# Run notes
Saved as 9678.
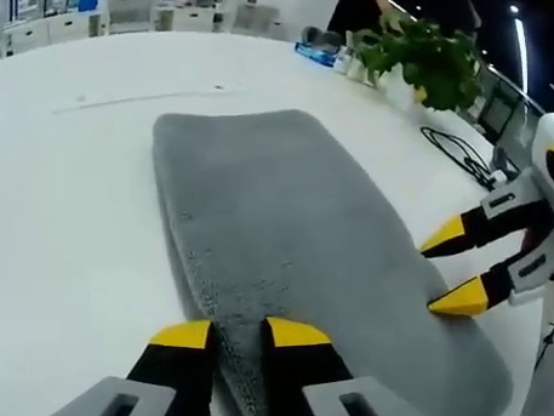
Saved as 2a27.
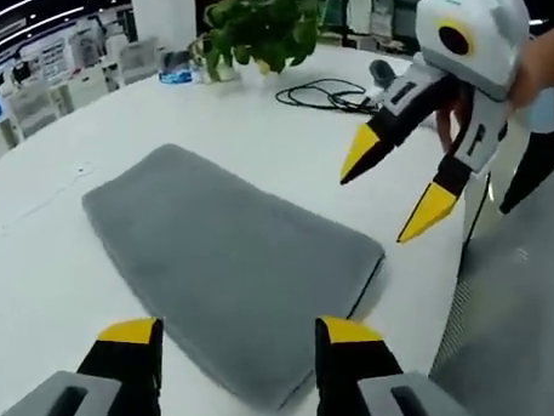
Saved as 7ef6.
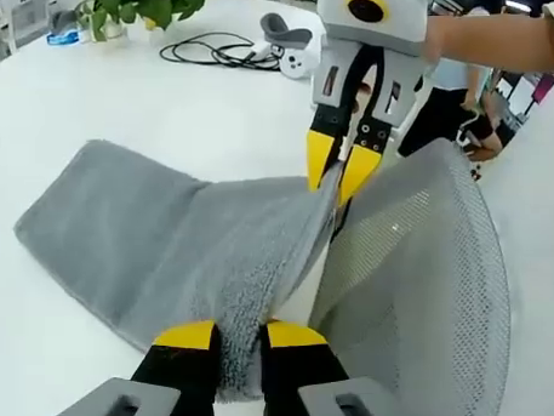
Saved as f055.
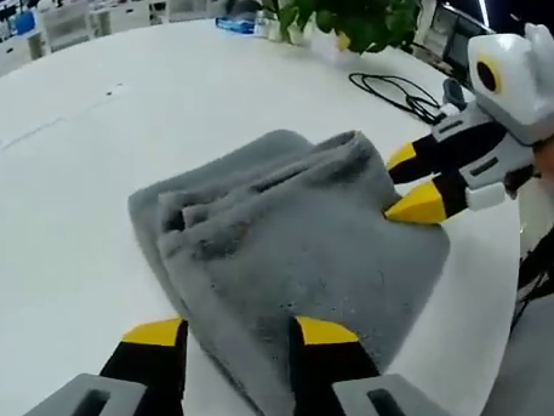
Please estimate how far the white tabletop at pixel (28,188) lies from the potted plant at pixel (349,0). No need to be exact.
26 in
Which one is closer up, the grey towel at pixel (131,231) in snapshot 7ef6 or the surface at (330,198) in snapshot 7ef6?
the surface at (330,198) in snapshot 7ef6
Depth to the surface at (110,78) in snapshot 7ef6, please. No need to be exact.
16 in
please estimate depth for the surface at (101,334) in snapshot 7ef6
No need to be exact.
7 in
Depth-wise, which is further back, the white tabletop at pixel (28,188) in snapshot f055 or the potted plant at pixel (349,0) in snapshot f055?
the potted plant
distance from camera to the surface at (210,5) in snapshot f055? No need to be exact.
77 in
